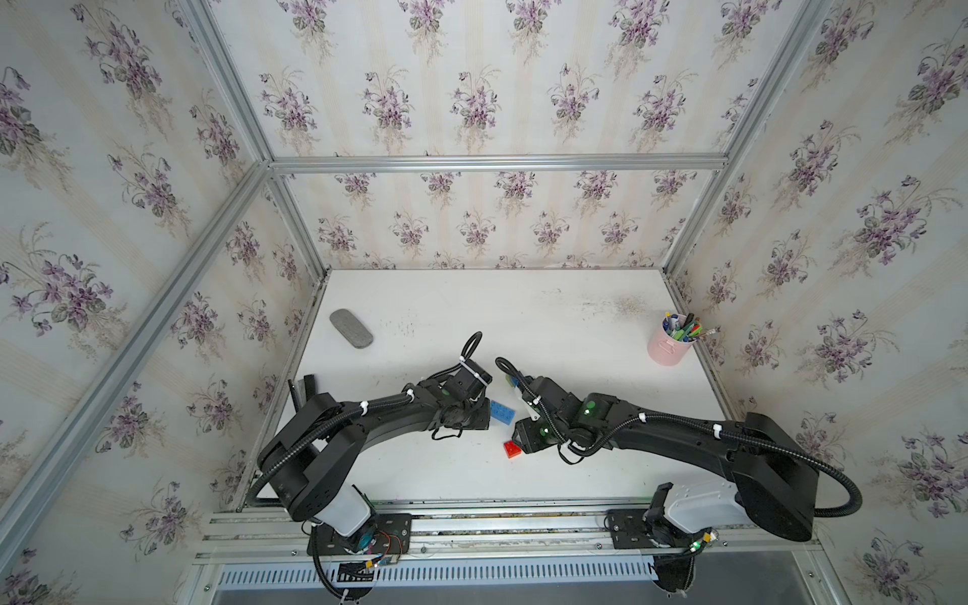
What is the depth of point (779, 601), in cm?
68.5
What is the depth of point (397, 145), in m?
0.95
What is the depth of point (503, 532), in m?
0.76
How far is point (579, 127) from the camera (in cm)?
93.1
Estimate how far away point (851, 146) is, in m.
0.69
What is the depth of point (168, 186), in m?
0.67
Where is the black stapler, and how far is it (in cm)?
(303, 390), 91.4 cm
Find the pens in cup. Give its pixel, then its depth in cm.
(676, 326), 96.3 cm
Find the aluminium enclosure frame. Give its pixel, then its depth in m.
(92, 415), 0.504 m
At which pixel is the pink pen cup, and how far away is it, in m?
(664, 349), 0.945 m
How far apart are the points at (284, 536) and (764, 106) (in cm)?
139.9
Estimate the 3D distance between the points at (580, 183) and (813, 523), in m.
0.87
